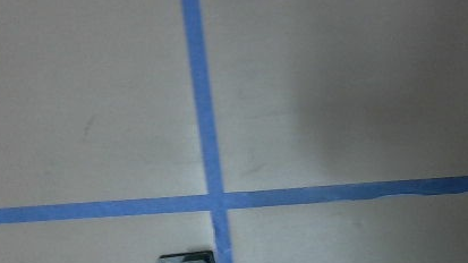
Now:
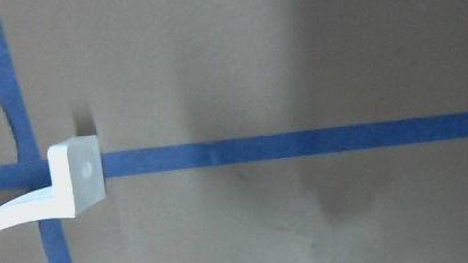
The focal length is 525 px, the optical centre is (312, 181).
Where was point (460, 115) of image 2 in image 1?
[93, 201]
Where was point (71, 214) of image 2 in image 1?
out of view
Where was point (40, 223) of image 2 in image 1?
out of view
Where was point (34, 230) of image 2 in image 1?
out of view
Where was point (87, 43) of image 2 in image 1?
out of view
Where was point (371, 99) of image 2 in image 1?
[38, 187]
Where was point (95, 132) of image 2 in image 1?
out of view
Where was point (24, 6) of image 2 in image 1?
out of view
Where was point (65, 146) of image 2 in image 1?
out of view
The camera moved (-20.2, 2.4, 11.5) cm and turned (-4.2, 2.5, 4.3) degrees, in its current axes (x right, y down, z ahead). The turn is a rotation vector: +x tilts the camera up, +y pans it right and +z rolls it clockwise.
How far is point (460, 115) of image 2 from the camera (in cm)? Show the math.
In image 1: (93, 201)
Lens distortion: small
Corrected for the turn = (93, 201) rotated by (4.2, -2.5, -4.3) degrees = (67, 180)
Disparity in x = 67 - 460 = -393 px
Pixels from centre = 67 - 312 = -245 px
Depth = (focal length * move right - pixels from centre * move ahead) / disparity = (525 * (-20.2) - (-245) * 11.5) / (-393) = (-10605 - (-2817.5)) / (-393) = -7787.5 / (-393) = 19.8 cm
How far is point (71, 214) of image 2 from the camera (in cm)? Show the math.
In image 1: out of view, so can't triangulate
Depth by eye ≈ 18.2 cm
